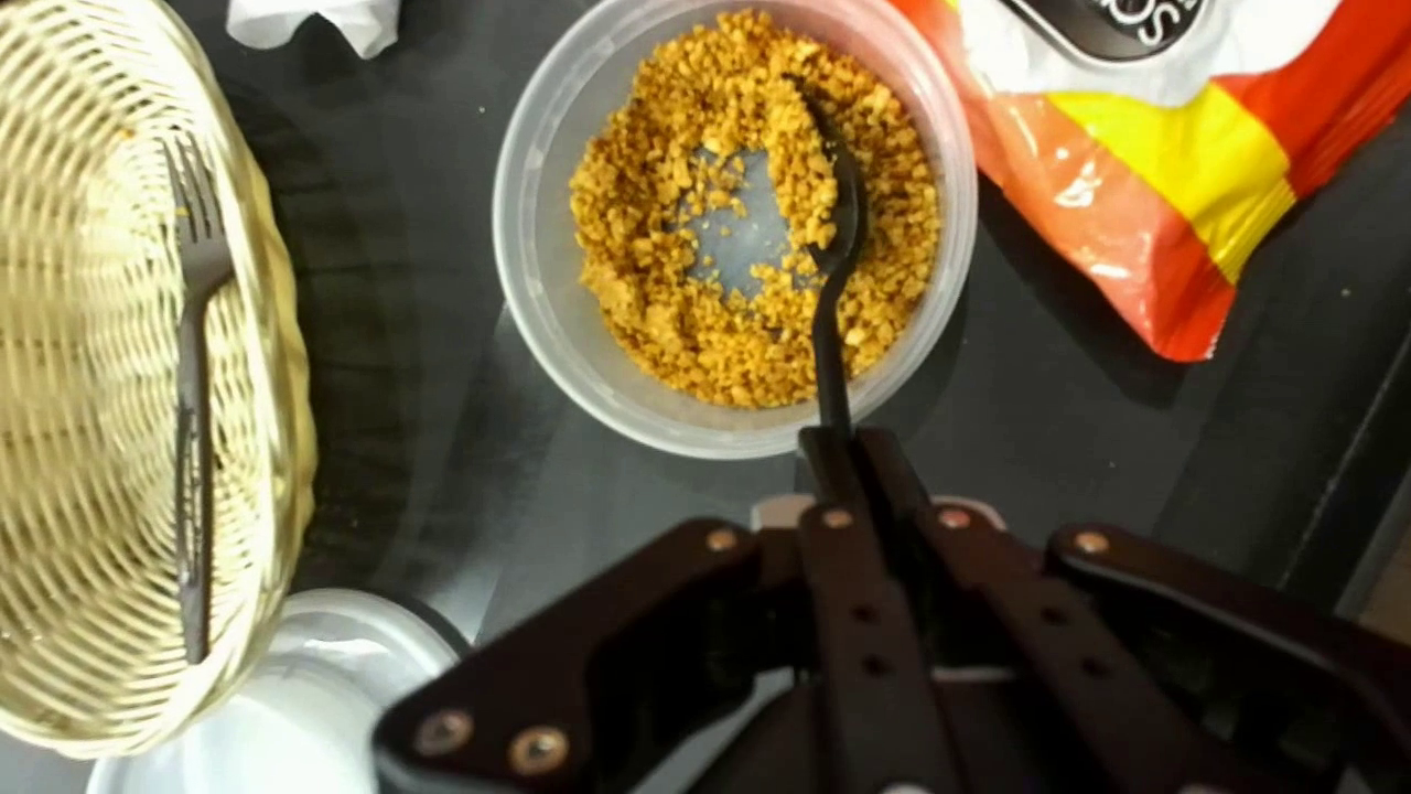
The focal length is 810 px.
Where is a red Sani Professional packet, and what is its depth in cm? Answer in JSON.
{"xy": [1153, 189], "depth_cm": 16.8}
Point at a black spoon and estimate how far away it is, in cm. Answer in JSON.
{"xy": [835, 257], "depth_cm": 20.6}
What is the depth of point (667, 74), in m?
0.212
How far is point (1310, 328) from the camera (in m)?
0.197
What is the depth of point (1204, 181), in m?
0.167
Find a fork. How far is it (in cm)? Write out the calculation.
Pixel: (198, 229)
Edges: (195, 143), (210, 589)
Apparent size = sqrt((210 - 195)^2 + (589 - 143)^2) = 446 px
Actual size: about 14.9 cm
Depth = focal length * actual size / apparent size = 810 * 14.9 / 446 = 27.1 cm
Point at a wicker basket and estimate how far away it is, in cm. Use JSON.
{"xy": [105, 70], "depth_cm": 26.7}
